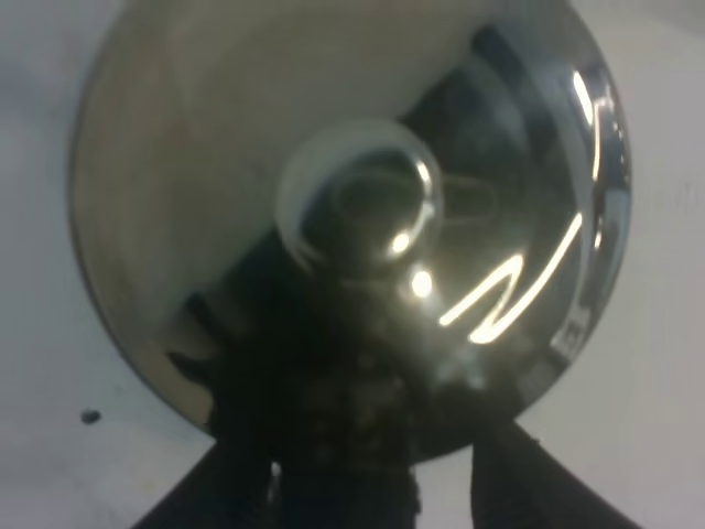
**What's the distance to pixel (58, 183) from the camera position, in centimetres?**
18.1

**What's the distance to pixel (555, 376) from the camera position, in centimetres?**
18.9

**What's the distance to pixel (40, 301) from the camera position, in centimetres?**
18.3

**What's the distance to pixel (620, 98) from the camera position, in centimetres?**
18.8

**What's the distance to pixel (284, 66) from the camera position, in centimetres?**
17.3

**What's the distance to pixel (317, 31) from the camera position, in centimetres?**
17.4

